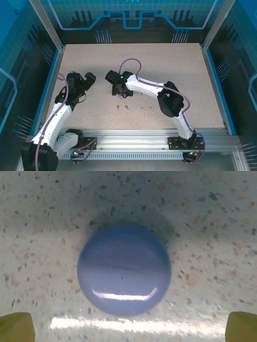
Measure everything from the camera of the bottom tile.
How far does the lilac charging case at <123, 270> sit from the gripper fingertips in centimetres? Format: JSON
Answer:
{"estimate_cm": 3.8}
